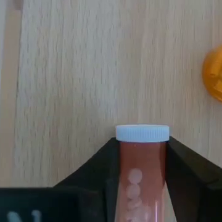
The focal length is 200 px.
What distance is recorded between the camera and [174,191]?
3.23 inches

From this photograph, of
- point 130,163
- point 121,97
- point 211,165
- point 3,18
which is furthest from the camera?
point 3,18

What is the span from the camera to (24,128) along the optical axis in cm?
10.1

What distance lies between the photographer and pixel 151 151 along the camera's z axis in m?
0.090

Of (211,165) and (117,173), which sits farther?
(117,173)

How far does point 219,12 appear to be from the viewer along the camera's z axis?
0.126 meters

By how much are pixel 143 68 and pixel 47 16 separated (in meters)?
0.058

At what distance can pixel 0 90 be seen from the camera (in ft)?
0.467

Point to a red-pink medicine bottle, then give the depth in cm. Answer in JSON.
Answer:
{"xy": [142, 179], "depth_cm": 9.0}

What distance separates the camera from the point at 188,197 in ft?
0.225

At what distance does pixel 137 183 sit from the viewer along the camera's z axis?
0.297 feet

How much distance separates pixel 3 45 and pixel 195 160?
0.144 metres

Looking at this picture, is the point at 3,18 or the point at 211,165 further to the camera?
the point at 3,18

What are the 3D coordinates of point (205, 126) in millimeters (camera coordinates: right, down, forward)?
(58, 10, 120)

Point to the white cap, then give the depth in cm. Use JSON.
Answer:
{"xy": [142, 133], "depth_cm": 9.0}

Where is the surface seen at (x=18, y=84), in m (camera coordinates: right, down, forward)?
(-0.046, -0.013, 0.102)

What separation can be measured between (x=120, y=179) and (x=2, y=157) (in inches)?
3.64

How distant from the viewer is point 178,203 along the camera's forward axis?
0.259 feet

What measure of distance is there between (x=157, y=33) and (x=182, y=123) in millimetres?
55
